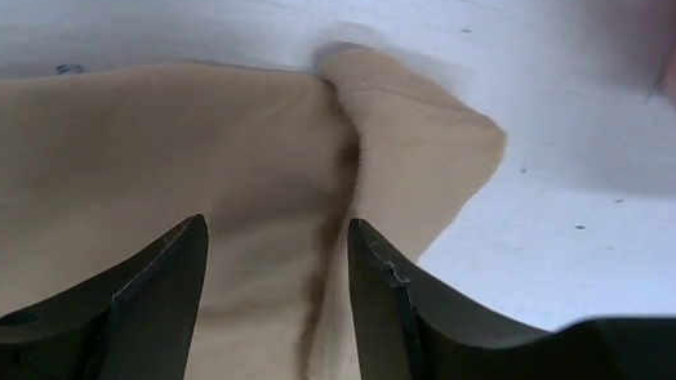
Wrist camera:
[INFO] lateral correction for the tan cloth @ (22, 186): Left: 3 in
